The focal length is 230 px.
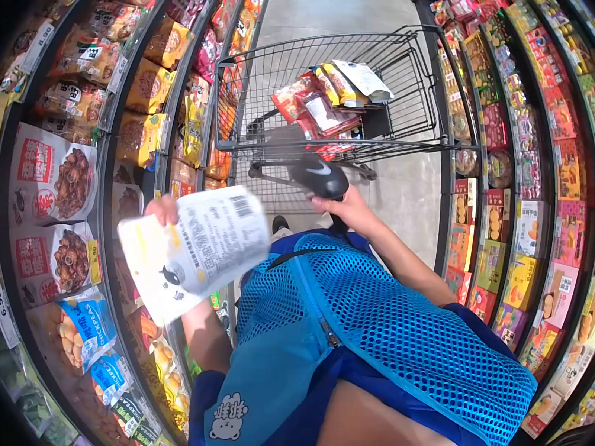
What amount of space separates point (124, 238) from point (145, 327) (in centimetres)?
42.1

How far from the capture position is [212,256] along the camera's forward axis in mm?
332

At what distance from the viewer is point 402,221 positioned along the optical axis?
4.622 ft

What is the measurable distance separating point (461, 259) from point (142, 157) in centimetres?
165.8

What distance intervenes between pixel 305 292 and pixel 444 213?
147.9 centimetres

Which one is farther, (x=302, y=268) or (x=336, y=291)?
(x=302, y=268)

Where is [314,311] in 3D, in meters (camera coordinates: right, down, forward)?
(0.018, 0.101, 0.245)

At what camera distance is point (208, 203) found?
1.128 ft

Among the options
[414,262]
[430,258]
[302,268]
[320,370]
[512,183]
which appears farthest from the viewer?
[430,258]

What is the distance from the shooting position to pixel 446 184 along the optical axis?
4.271ft

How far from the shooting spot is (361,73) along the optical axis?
668mm

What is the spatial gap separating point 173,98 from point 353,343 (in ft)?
2.592

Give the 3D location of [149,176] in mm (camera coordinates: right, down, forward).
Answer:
(-448, -135, 568)

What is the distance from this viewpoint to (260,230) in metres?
0.393

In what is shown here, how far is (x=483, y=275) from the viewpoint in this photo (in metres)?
0.959

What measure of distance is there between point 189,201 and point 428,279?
42.8cm

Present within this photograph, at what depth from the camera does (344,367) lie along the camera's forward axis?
0.561ft

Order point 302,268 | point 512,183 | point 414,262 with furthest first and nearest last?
point 512,183
point 414,262
point 302,268

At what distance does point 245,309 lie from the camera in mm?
364

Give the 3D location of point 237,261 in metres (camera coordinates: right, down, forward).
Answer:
(-0.100, 0.064, 0.365)

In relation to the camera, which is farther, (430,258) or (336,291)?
(430,258)

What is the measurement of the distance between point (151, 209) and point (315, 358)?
301 mm
